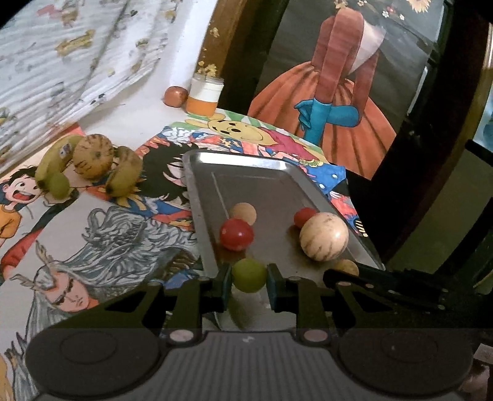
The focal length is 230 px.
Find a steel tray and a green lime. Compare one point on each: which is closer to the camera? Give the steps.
Steel tray: at (234, 160), depth ≈ 35.6 cm
Green lime: at (249, 275), depth ≈ 14.3 cm
Comparison: 14.3 < 35.6
Answer: green lime
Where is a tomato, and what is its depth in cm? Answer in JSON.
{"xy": [236, 234], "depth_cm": 20.0}
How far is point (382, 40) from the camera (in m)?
0.55
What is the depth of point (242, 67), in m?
0.71
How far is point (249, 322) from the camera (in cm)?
15.6
